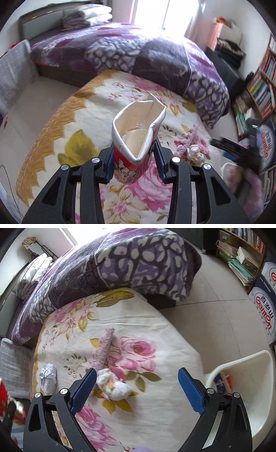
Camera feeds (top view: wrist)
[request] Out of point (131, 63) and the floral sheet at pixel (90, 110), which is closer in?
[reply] The floral sheet at pixel (90, 110) sits closer.
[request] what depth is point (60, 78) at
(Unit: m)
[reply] Maybe 0.692 m.
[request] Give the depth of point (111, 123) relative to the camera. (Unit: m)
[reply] I'd say 0.304 m.
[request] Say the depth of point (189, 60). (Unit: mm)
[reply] 506 mm or so.
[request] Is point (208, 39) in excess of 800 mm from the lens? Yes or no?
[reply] yes
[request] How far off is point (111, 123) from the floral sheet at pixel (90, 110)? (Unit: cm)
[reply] Roughly 8.8 cm in a straight line.
